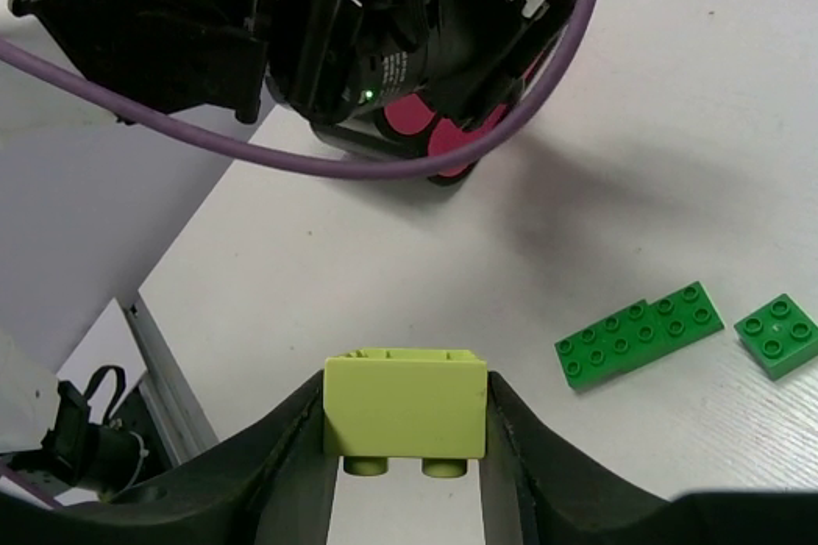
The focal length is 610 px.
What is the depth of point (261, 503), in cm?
7.8
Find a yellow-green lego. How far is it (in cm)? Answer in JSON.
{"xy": [394, 400], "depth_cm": 12.4}
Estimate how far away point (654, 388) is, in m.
0.363
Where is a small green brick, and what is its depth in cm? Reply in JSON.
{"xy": [778, 333], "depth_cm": 31.9}
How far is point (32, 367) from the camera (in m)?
0.488
